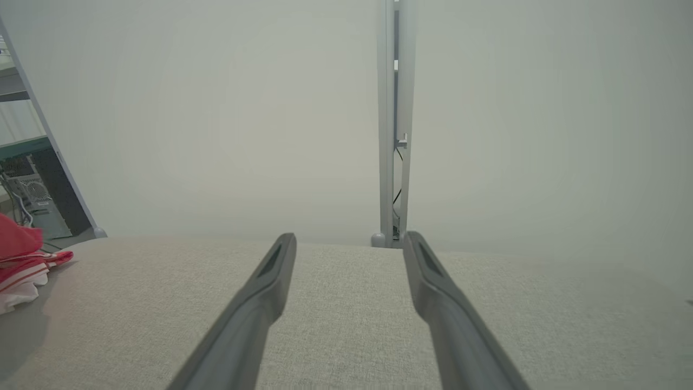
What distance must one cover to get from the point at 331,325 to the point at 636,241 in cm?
77.8

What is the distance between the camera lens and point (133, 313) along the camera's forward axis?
316mm

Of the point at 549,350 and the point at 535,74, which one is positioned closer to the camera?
the point at 549,350

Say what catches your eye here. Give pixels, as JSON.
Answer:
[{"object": "computer tower", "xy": [38, 201]}]

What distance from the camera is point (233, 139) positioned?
2.220 ft

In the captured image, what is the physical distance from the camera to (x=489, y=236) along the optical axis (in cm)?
67.7

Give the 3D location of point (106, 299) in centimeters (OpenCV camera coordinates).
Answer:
(-31.4, 10.9, 34.5)

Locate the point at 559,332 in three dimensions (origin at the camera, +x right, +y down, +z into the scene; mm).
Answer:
(217, 117, 263)

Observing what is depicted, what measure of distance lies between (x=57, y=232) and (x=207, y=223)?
1281mm

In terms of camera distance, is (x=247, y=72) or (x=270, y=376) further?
(x=247, y=72)

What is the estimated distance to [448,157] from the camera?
61.1cm

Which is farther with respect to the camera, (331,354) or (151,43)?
(151,43)

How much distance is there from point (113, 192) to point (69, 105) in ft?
0.852

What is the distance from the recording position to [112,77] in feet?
2.129

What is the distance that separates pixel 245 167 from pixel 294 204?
16.1 centimetres

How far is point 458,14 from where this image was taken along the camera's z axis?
0.488 m

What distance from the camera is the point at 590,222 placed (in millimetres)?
607

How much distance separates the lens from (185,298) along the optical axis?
33.6cm
